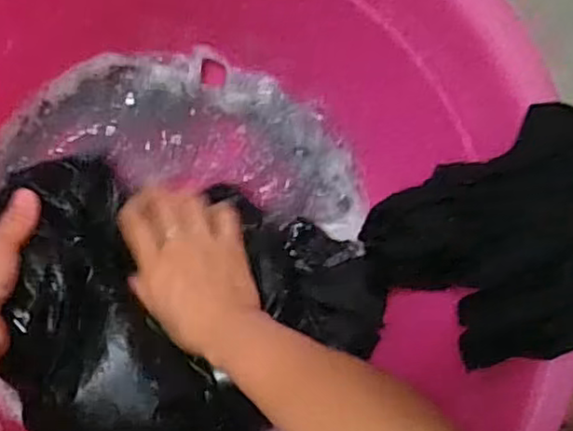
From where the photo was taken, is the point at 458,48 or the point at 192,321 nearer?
the point at 458,48

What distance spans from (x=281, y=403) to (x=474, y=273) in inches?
5.90

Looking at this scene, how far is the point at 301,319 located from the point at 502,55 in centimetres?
22.7

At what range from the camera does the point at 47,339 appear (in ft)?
1.511

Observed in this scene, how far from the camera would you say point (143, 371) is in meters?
0.468

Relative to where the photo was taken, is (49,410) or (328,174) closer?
(49,410)

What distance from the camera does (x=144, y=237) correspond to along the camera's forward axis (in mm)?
508

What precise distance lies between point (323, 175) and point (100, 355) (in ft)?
0.783

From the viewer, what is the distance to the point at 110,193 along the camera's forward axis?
1.739 ft

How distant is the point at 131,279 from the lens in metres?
0.493

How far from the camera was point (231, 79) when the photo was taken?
56.3 cm

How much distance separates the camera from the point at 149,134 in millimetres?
558

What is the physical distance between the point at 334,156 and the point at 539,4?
246mm

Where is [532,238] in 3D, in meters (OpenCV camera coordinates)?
(0.144, 0.016, 0.414)

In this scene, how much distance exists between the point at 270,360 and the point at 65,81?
0.908ft

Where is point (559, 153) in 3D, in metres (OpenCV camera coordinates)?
(0.152, -0.032, 0.402)

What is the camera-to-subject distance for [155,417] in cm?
45.7

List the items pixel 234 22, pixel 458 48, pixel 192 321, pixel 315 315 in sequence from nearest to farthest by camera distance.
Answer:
pixel 458 48 < pixel 192 321 < pixel 315 315 < pixel 234 22

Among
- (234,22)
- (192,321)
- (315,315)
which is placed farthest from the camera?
(234,22)

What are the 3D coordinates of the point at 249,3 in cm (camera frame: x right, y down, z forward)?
(-3.2, -16.5, 57.1)

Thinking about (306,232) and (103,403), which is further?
(306,232)

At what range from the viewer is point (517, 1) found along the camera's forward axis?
65.0cm

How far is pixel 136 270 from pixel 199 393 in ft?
0.339
